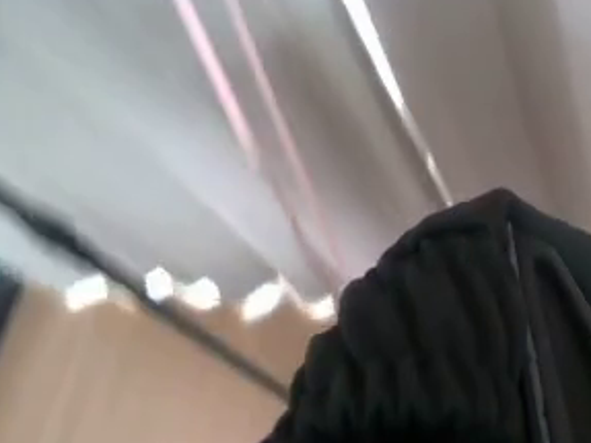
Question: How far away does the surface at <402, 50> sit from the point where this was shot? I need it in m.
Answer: About 0.729 m

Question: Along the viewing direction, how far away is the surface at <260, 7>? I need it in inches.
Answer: About 29.0 in

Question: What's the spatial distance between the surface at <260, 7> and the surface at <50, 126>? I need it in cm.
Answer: About 46.4 cm

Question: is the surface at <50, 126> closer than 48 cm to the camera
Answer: No

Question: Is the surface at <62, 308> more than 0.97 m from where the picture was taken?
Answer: Yes

